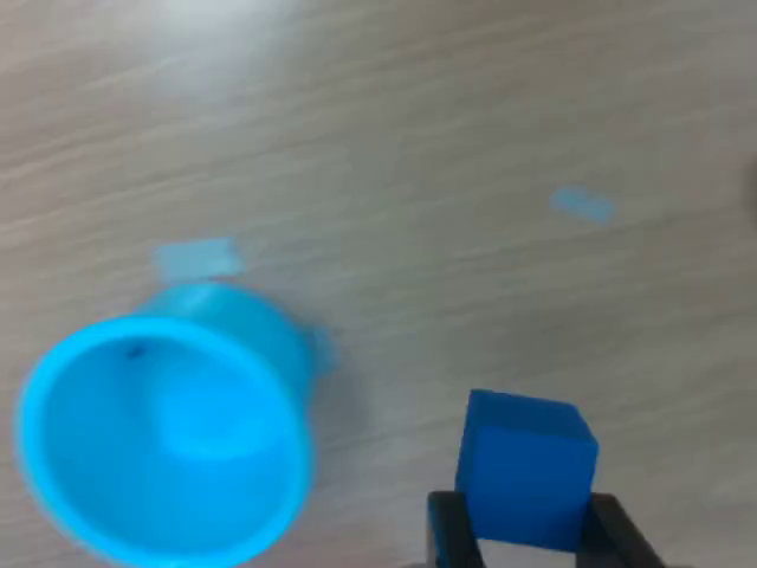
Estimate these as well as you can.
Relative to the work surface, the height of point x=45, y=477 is 6.7 cm.
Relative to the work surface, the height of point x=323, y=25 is 0.0 cm.
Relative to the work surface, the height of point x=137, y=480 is 3.3 cm.
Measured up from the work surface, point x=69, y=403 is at 4.7 cm.
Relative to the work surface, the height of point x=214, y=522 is 5.3 cm.
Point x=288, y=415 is 7.2 cm above the work surface.
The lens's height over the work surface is 28.8 cm.
